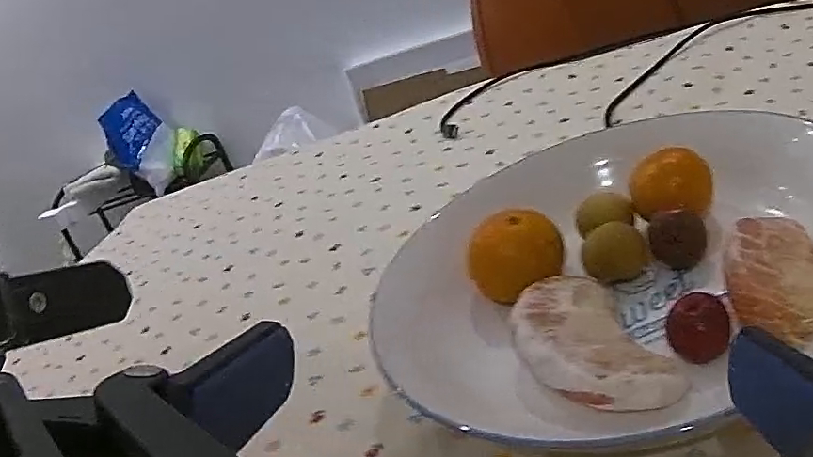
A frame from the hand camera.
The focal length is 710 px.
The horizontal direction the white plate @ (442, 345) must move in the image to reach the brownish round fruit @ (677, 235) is right.
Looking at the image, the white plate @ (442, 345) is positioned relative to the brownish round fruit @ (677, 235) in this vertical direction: down.
